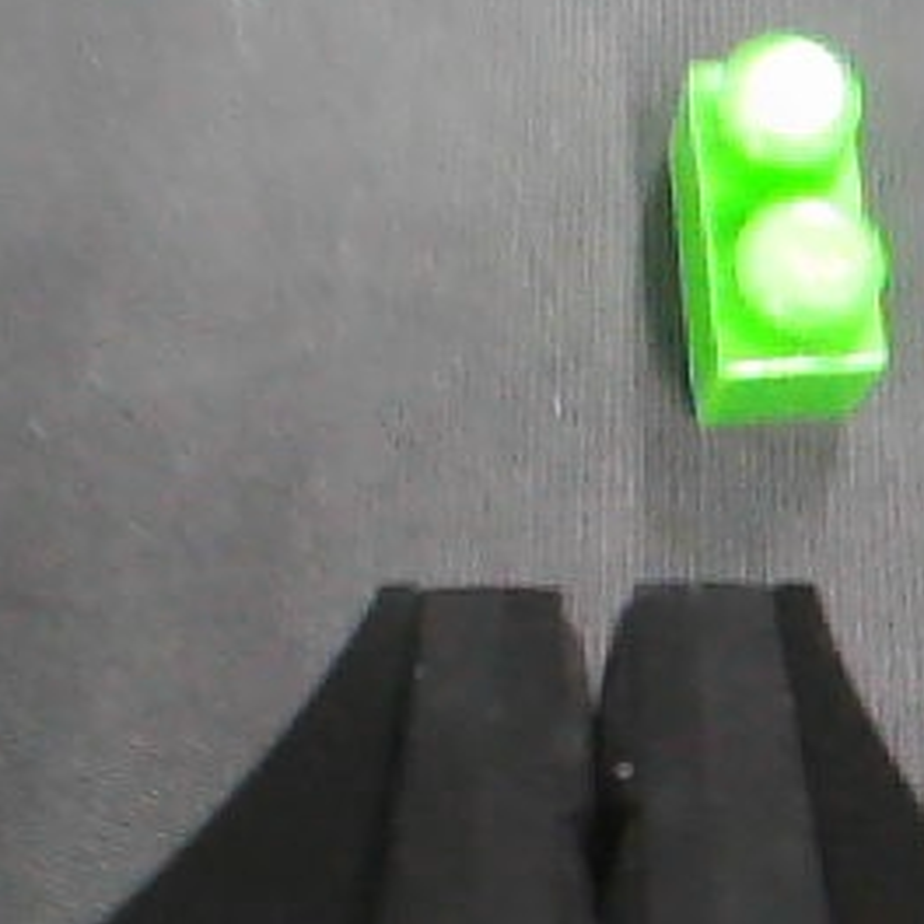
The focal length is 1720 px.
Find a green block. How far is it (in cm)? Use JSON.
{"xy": [782, 250], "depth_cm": 31.0}
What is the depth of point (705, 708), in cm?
9.7
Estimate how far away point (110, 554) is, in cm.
33.3
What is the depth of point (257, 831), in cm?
8.6
